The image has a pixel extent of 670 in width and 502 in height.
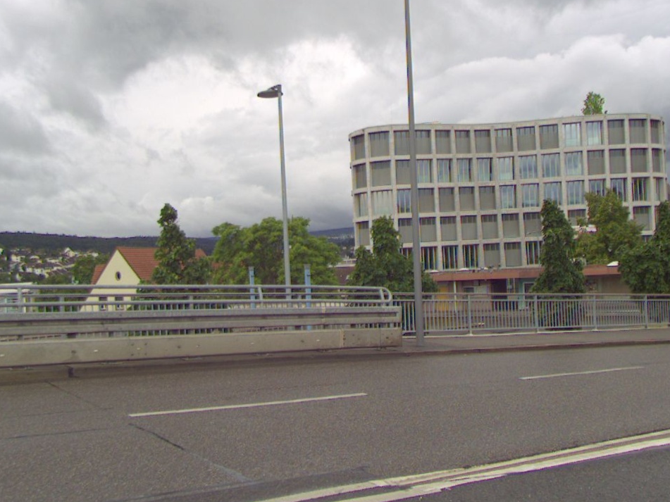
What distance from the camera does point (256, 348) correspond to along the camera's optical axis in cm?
1186

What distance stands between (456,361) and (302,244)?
158 feet

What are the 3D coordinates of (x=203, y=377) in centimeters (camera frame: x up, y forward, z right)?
(-200, 1126, -217)

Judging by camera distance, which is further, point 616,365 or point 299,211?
point 299,211

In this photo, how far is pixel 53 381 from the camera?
9876 millimetres

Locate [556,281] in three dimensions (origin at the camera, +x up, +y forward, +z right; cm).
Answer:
(-89, 2105, 653)

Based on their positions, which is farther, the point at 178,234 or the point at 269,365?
the point at 178,234

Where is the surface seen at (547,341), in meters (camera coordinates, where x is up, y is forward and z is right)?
(-1.96, 15.80, 4.71)

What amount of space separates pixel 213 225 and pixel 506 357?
5179 centimetres

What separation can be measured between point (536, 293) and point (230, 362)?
1271cm

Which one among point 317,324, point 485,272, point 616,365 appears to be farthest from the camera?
point 485,272

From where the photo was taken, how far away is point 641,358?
12289mm

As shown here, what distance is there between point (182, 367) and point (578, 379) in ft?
18.8

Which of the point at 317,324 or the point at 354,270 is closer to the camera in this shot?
the point at 317,324

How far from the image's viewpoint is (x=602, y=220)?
2498 inches

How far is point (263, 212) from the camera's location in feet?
205

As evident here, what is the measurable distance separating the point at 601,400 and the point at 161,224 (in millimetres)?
9368

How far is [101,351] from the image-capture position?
10.3 metres

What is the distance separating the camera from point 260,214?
62719 mm

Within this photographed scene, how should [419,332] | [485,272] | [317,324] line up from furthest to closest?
[485,272] > [419,332] > [317,324]

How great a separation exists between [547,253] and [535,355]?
8694mm

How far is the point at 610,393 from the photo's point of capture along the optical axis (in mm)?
8724

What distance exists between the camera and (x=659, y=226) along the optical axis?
80.6ft
